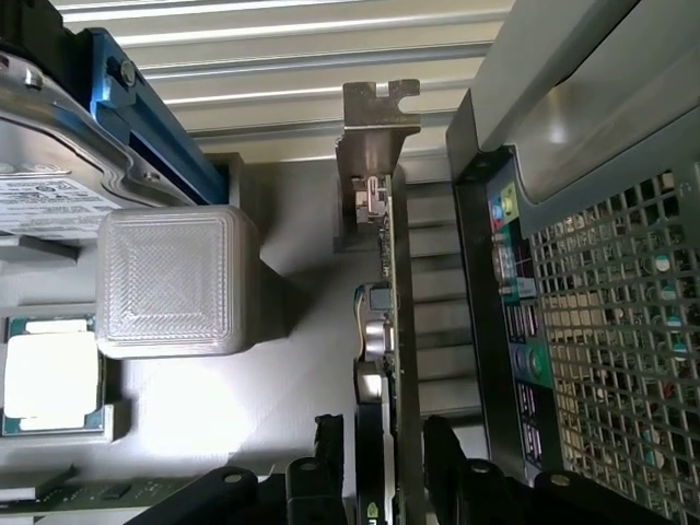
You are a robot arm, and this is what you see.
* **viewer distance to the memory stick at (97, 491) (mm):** 197
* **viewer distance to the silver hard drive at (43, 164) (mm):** 110
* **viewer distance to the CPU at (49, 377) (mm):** 198
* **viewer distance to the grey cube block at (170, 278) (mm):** 80
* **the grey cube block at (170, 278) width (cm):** 3
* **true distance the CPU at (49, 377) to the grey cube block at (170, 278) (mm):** 165
